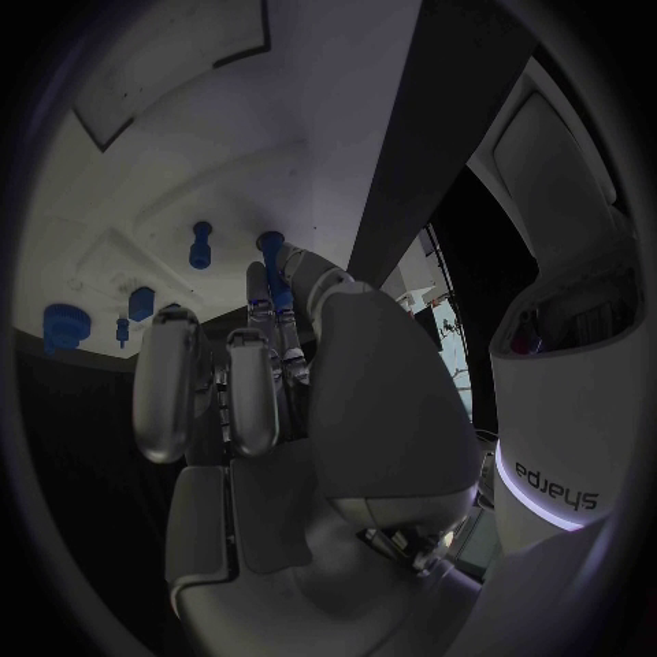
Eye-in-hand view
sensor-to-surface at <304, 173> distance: 93 mm
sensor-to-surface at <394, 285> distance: 1624 mm
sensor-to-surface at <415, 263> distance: 1606 mm
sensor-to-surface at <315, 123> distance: 72 mm
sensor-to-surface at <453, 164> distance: 118 mm
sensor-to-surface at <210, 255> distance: 96 mm
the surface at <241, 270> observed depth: 156 mm
